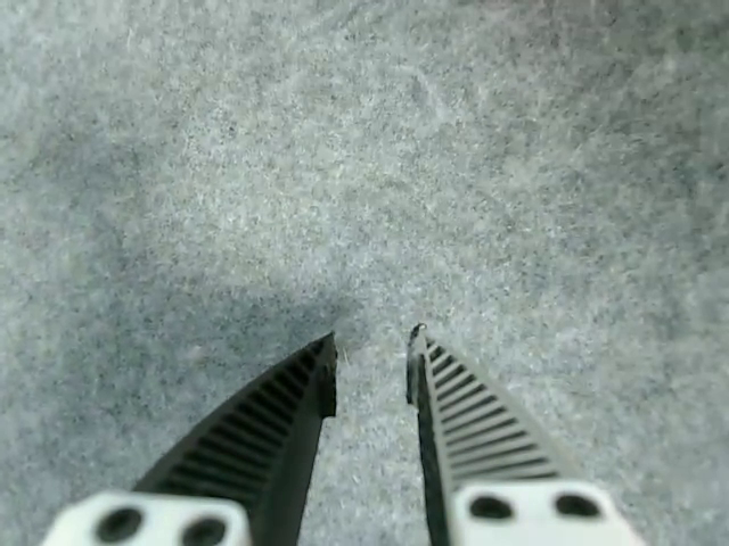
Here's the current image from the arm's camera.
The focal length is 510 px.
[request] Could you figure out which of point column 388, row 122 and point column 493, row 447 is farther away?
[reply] point column 388, row 122
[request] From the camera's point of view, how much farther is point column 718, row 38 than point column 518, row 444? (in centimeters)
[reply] 4.3
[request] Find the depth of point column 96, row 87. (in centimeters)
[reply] 17.5
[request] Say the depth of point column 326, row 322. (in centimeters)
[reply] 15.7
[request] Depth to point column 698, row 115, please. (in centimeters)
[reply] 13.1
